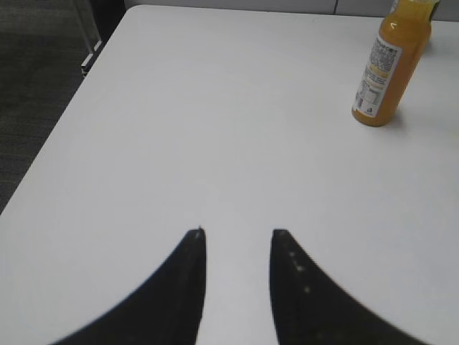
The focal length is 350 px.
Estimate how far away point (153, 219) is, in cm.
39.7
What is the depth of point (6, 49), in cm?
175.3
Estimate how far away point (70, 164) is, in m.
0.455
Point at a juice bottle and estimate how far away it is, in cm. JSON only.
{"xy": [391, 65], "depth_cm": 40.4}
